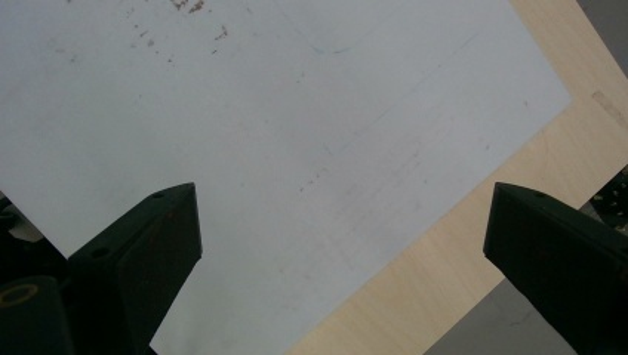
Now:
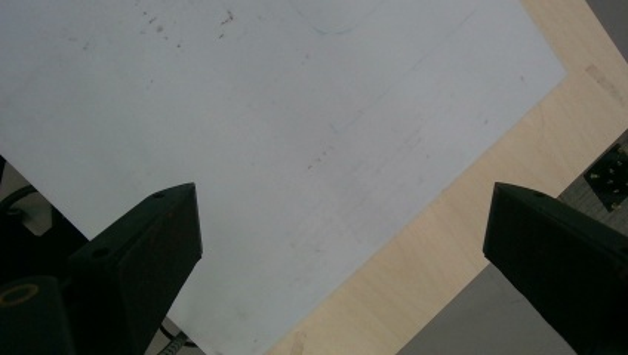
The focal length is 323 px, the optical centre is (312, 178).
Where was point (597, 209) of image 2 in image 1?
hidden
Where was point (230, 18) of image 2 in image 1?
[224, 34]
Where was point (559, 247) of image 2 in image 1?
on the gripper
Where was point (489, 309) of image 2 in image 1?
[488, 331]
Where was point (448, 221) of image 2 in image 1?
[445, 248]
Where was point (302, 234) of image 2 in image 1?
[292, 259]
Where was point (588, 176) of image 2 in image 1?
[592, 198]
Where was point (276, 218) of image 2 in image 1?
[265, 241]
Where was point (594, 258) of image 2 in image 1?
on the gripper
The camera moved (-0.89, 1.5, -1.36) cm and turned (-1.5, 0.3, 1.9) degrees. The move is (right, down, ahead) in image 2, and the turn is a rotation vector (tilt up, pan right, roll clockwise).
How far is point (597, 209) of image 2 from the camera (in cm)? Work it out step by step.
Match in image 1: hidden, so can't triangulate
Depth ≈ 116.0 cm
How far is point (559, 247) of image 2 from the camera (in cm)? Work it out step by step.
Match in image 1: it moves with the camera, so can't triangulate
Depth ≈ 6.7 cm
